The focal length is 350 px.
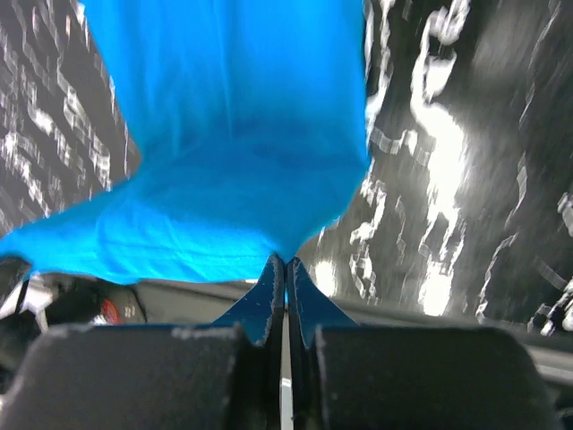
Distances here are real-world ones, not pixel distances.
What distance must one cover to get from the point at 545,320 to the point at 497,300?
0.038 meters

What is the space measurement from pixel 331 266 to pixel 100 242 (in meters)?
0.199

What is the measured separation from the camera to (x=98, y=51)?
0.300m

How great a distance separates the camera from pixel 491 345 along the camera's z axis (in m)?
0.033

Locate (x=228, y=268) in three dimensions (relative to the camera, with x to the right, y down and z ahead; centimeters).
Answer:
(-3.1, 2.5, 17.5)

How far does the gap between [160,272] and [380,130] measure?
0.172 metres

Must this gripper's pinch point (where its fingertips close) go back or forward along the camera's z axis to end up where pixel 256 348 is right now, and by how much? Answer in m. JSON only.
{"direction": "back", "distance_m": 0.107}

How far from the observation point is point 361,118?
242 mm

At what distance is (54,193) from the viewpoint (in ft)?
1.420

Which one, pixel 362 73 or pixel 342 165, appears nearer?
pixel 362 73

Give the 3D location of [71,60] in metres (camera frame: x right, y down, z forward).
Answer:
(-0.199, -0.144, 0.315)

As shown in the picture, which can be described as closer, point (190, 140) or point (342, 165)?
point (342, 165)

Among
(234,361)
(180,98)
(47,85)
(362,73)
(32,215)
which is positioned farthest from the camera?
(32,215)

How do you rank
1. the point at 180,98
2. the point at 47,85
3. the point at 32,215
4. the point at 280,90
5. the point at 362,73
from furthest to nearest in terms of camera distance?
the point at 32,215, the point at 47,85, the point at 180,98, the point at 280,90, the point at 362,73

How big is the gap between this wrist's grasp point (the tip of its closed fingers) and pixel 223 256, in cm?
4.0

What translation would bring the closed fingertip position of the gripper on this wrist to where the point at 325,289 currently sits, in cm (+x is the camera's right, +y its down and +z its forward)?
(3.7, 5.1, 19.8)

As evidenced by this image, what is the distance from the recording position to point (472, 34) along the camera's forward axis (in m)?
0.199

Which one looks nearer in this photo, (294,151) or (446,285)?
(294,151)

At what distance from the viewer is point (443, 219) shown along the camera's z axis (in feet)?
0.864

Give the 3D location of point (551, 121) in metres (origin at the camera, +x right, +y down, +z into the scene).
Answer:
(0.156, -0.058, 0.207)

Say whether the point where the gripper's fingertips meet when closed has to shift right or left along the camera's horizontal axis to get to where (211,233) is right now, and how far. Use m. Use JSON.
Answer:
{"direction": "left", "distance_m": 0.038}

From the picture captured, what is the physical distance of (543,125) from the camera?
0.687 feet

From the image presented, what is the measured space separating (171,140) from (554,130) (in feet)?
0.922

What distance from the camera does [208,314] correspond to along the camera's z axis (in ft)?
1.446

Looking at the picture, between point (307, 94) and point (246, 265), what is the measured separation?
0.138 meters

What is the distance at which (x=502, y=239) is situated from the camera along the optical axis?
0.255 metres

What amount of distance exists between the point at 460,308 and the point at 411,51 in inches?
8.34
